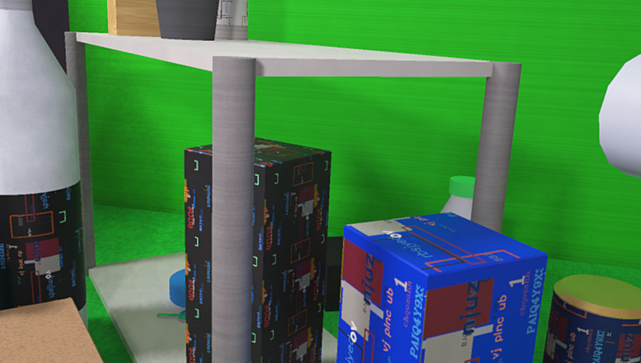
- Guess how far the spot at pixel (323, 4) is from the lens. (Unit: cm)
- 83.6 cm.
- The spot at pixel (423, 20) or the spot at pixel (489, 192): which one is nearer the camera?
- The spot at pixel (489, 192).
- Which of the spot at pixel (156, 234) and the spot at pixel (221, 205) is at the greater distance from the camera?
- The spot at pixel (156, 234).
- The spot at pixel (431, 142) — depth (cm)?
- 84.5 cm.
